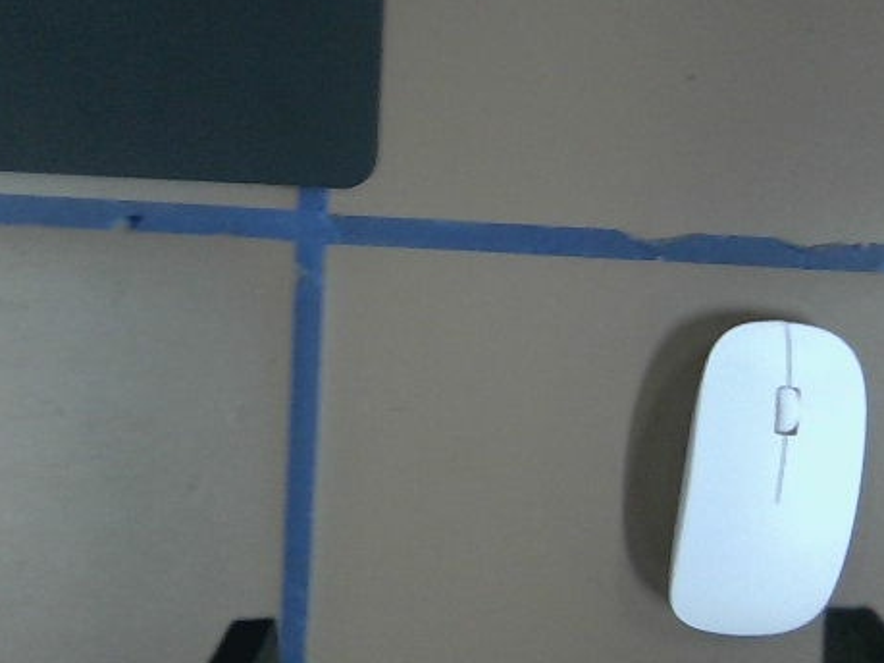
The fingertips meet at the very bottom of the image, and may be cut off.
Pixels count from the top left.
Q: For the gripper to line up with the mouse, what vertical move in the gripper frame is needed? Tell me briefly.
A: Around 5 millimetres up, I think.
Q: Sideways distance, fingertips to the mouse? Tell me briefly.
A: 82 millimetres to the right or so.
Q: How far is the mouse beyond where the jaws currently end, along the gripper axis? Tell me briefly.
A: Estimated 125 millimetres.
